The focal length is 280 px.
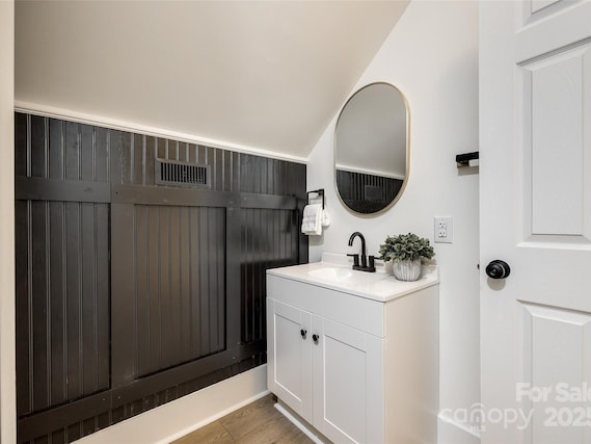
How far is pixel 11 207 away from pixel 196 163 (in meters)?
1.08

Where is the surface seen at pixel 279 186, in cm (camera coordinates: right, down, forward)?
(-12, -26, 205)

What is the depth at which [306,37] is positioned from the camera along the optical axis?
146 cm

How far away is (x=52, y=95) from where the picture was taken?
3.84ft

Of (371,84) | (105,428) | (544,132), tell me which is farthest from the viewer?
(371,84)

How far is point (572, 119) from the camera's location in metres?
0.91

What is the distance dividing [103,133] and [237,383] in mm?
1638

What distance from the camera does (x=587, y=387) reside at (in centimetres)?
90

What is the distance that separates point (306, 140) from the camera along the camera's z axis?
208 centimetres

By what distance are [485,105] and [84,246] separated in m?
1.82

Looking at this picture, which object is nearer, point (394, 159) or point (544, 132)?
point (544, 132)

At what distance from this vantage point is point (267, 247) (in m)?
1.96

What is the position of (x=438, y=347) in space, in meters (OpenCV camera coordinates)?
(0.76, 0.67, 1.49)

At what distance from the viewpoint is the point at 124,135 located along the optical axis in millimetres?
1380

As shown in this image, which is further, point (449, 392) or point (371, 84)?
point (371, 84)

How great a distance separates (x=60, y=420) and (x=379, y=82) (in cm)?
240

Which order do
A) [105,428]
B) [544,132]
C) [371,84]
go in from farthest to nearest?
[371,84] → [105,428] → [544,132]

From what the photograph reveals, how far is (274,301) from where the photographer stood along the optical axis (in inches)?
69.1

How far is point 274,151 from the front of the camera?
201 centimetres

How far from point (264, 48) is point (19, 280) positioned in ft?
4.99

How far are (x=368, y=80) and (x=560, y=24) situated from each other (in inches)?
39.1

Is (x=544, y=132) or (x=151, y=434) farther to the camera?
(x=151, y=434)

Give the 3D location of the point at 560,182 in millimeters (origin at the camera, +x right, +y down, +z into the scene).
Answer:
(883, -132, 938)
